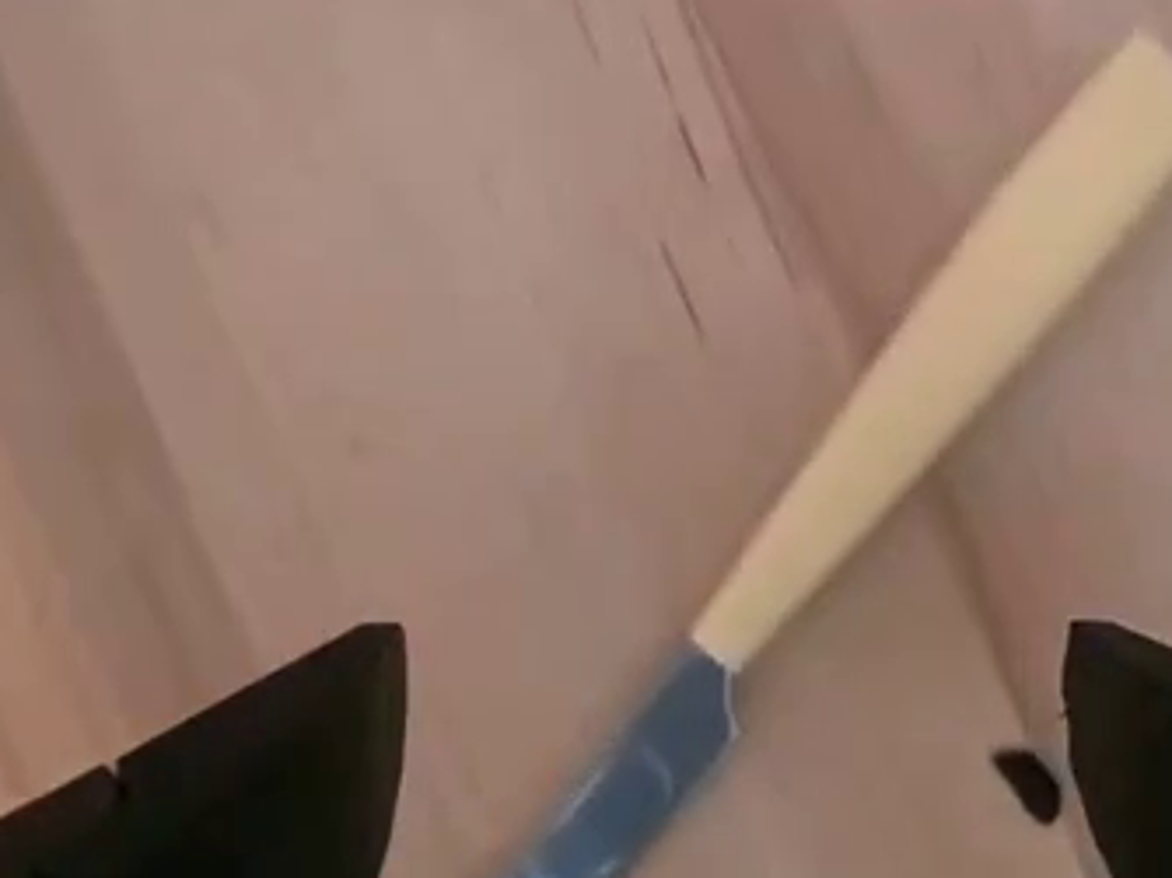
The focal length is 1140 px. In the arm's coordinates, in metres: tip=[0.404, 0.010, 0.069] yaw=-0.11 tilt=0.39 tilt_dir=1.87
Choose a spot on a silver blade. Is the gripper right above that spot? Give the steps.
Silver blade: pixel (673, 743)
Where the gripper would land: (776, 612)
Offset right in the image ~ -0.017 m
Offset up in the image ~ -0.022 m
Image right, in the arm's axes = (cos(yaw), sin(yaw)) = (cos(-0.11), sin(-0.11)) = (0.994, -0.110)
Image up, in the arm's axes = (-sin(yaw), cos(yaw)) = (0.110, 0.994)
Move = offset right * image right + offset up * image up = -0.017 * (0.994, -0.110) + (-0.022) * (0.110, 0.994) = (-0.019, -0.020) m
Goal = tip + move = (0.404, 0.010) + (-0.019, -0.020) = (0.385, -0.010) m
Length of the move = sqrt((-0.019)**2 + (-0.020)**2) = 0.028 m
Lined up (within 0.02 m)? 0.028 >= 0.02, so no
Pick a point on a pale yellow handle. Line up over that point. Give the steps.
Pale yellow handle: pixel (1061, 211)
Where the gripper would land: (776, 612)
Offset right in the image ~ 0.043 m
Offset up in the image ~ 0.060 m
Image right, in the arm's axes = (cos(yaw), sin(yaw)) = (cos(-0.11), sin(-0.11)) = (0.994, -0.110)
Image up, in the arm's axes = (-sin(yaw), cos(yaw)) = (0.110, 0.994)
Move = offset right * image right + offset up * image up = 0.043 * (0.994, -0.110) + 0.060 * (0.110, 0.994) = (0.049, 0.055) m
Goal = tip + move = (0.404, 0.010) + (0.049, 0.055) = (0.453, 0.065) m
Length of the move = sqrt(0.049**2 + 0.055**2) = 0.074 m
Lined up to begin with (within 0.02 m)? 0.074 >= 0.02, so no
